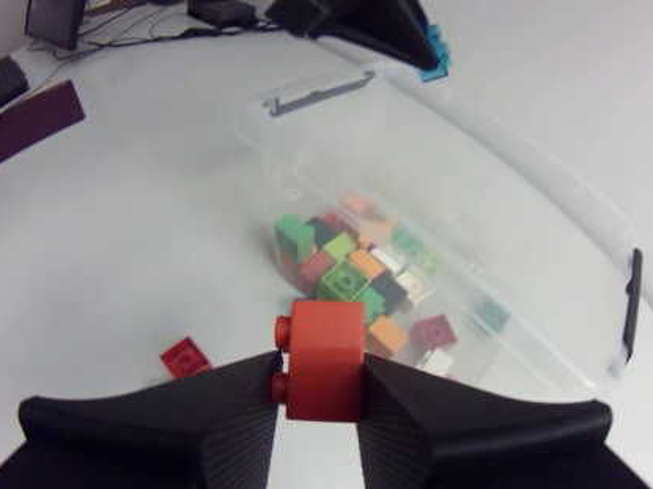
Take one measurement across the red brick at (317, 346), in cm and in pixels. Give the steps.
Physical size: about 3.3 cm
Edge pixels: (314, 420), (320, 300)
Apparent size = sqrt((320 - 314)^2 + (420 - 300)^2) = 120 px
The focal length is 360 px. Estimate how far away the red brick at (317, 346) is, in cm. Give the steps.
Distance from the camera = focal length * physical size / apparent size = 360 * 3.3 / 120 = 9.9 cm
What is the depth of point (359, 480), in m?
0.247
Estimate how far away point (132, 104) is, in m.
0.522
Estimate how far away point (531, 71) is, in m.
0.436
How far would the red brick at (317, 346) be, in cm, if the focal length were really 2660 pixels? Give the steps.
Distance from the camera = focal length * physical size / apparent size = 2660 * 3.3 / 120 = 73.2 cm
